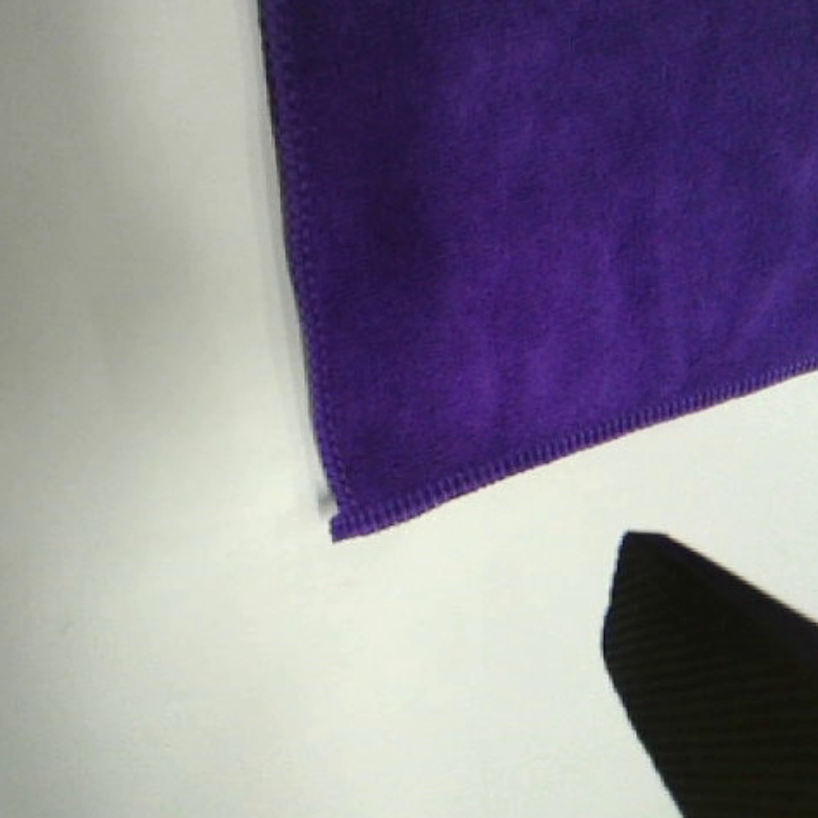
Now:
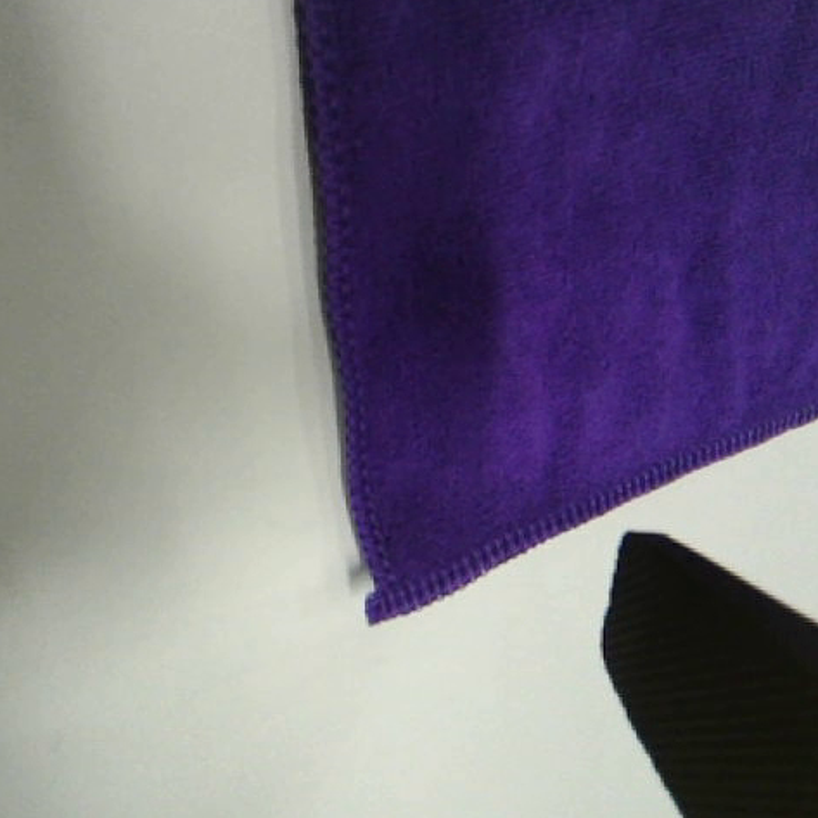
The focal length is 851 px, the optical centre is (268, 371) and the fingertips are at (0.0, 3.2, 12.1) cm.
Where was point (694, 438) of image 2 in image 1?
[636, 400]
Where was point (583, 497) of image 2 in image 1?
[530, 445]
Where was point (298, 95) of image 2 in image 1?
[263, 90]
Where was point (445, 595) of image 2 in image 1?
[401, 522]
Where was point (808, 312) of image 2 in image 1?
[741, 290]
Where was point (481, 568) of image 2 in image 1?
[434, 501]
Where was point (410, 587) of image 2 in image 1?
[369, 511]
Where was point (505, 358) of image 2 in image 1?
[451, 316]
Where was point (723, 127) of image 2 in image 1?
[645, 122]
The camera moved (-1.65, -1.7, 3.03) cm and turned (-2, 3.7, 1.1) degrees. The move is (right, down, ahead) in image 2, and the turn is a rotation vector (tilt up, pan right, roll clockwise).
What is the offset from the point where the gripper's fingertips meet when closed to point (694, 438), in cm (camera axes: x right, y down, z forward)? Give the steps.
Same point in image 1: (636, 400)
Lens distortion: small
Corrected for the turn = (636, 400) rotated by (2, -3.7, -1.1) degrees = (573, 364)
Disparity in x = 573 − 694 = -121 px
Pixels from centre = 573 − 268 = 305 px
Depth = (focal length × move right − pixels from centre × move ahead) / disparity = (851 × (-1.65) − 305 × 3.03) / (-121) = (-1404.15 − 924.15) / (-121) = -2328.3 / (-121) = 19.2 cm
Right of the camera = (x − centre x) × depth / focal length = (694 − 268) × 19.2 / 851 = 9.6 cm
Down from the camera = (y − centre y) × depth / focal length = (438 − 371) × 19.2 / 851 = 1.5 cm
From the fingertips = (right, down, depth) − fingertips = (9.6, 1.5, 19.2) − (0.0, 3.2, 12.1) = (9.6, -1.7, 7.1) cm
If I closed now, would that point be between the fingertips? no
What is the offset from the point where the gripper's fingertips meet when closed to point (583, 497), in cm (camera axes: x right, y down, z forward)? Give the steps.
Same point in image 1: (530, 445)
Lens distortion: small
Corrected for the turn = (530, 445) rotated by (2, -3.7, -1.1) degrees = (471, 410)
Disparity in x = 471 − 583 = -112 px
Pixels from centre = 471 − 268 = 203 px
Depth = (focal length × move right − pixels from centre × move ahead) / disparity = (851 × (-1.65) − 203 × 3.03) / (-112) = (-1404.15 − 615.09) / (-112) = -2019.24 / (-112) = 18.0 cm
Right of the camera = (x − centre x) × depth / focal length = (583 − 268) × 18.0 / 851 = 6.7 cm
Down from the camera = (y − centre y) × depth / focal length = (497 − 371) × 18.0 / 851 = 2.7 cm
From the fingertips = (right, down, depth) − fingertips = (6.7, 2.7, 18.0) − (0.0, 3.2, 12.1) = (6.7, -0.5, 5.9) cm
If I closed now, would that point be between the fingertips? no
